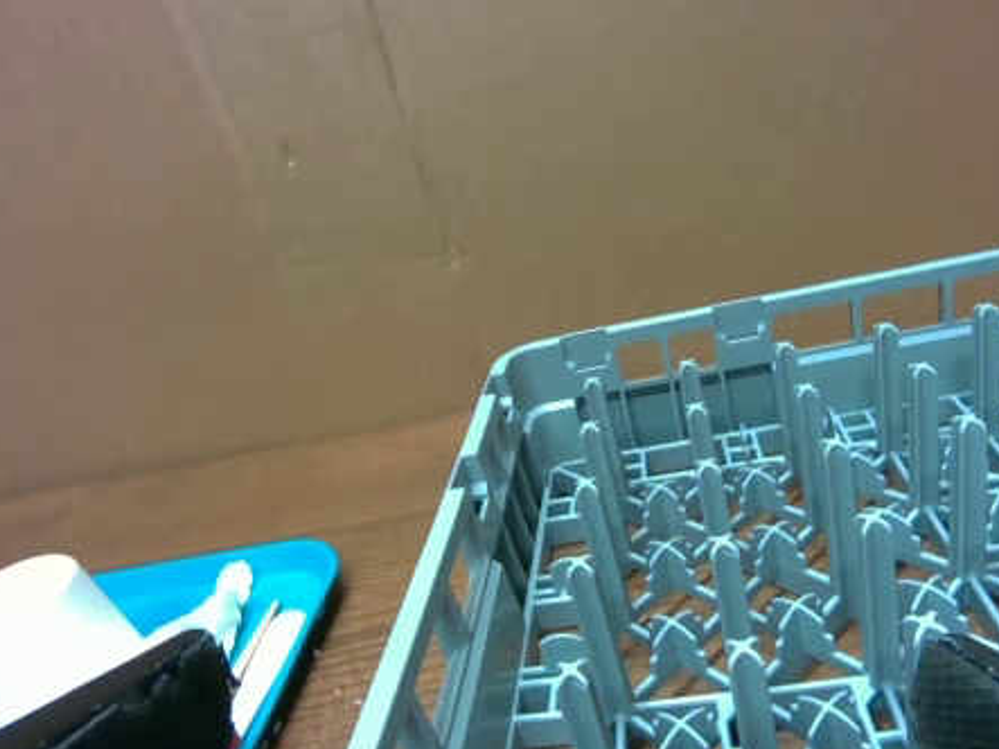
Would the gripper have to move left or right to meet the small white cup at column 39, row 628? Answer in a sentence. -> It's left for the small white cup at column 39, row 628.
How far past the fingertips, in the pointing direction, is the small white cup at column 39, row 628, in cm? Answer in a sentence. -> That'd be 20.3 cm.
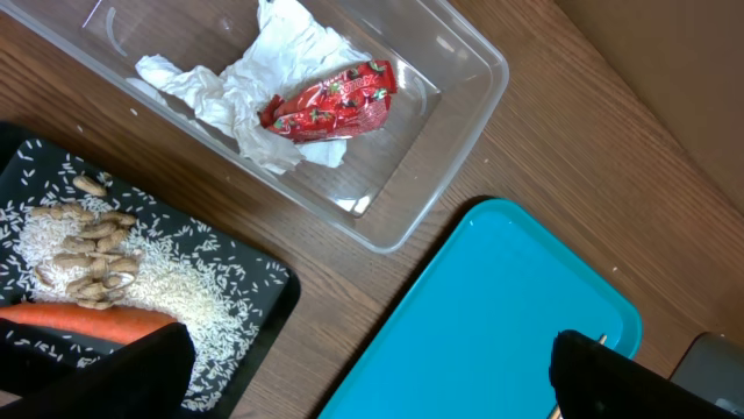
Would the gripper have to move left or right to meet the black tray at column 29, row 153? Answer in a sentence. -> It's left for the black tray.
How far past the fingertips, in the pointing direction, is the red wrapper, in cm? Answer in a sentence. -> That'd be 24.2 cm.
